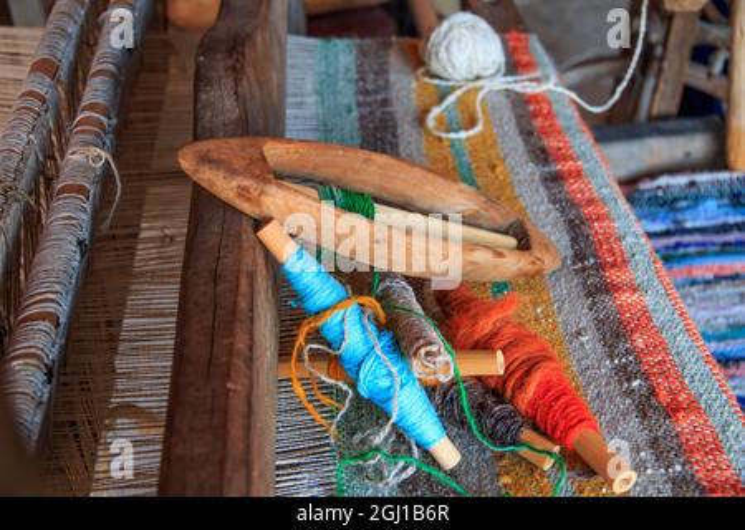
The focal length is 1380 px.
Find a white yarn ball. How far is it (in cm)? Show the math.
Position in the image: (464, 48)
Opposite edges: (427, 47), (504, 52)
Size in pixels = √((504 - 427)² + (52 - 47)²) = 77 px
True size ≈ 7.5 cm
Distance = focal length · true size / size in pixels = 1380 · 7.5 / 77 = 134.4 cm
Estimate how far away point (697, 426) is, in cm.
96.1
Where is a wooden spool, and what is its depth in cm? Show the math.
Position in the image: (378, 181)
Opposite edges: (182, 151), (557, 260)
Size in pixels = √((557 - 182)² + (260 - 151)²) = 391 px
True size ≈ 28.1 cm
Distance = focal length · true size / size in pixels = 1380 · 28.1 / 391 = 99.2 cm
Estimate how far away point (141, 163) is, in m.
1.216
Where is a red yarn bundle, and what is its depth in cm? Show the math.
Position in the image: (520, 363)
Opposite edges: (452, 292), (581, 431)
Size in pixels = √((581 - 452)² + (431 - 292)²) = 190 px
True size ≈ 13.3 cm
Distance = focal length · true size / size in pixels = 1380 · 13.3 / 190 = 96.6 cm
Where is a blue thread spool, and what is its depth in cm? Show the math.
Position in the image: (361, 348)
Opposite edges: (267, 226), (454, 466)
Size in pixels = √((454 - 267)² + (466 - 226)²) = 304 px
True size ≈ 20.4 cm
Distance = focal length · true size / size in pixels = 1380 · 20.4 / 304 = 92.6 cm
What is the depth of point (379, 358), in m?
0.926
